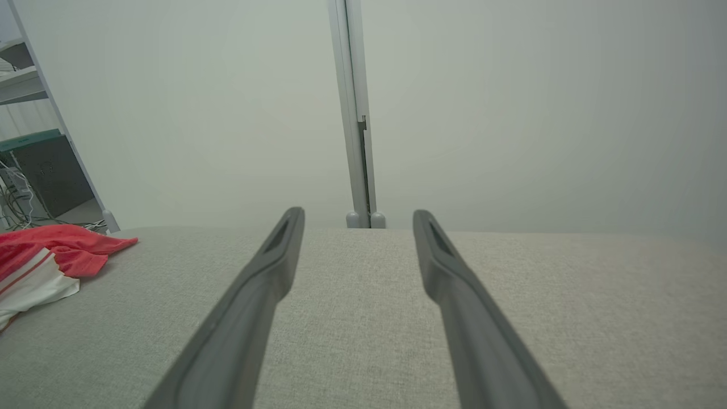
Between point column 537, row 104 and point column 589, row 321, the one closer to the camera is point column 589, row 321.
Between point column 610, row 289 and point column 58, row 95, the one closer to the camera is point column 610, row 289.
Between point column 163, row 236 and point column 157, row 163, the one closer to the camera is point column 163, row 236.
